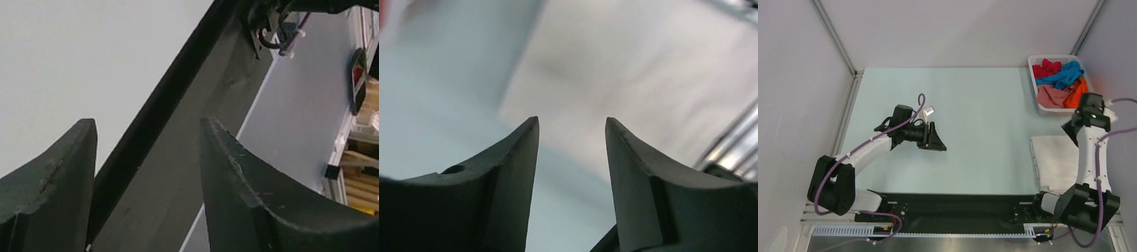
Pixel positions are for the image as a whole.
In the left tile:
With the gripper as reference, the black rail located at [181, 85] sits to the right.
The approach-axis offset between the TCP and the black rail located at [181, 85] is 0.171 meters.
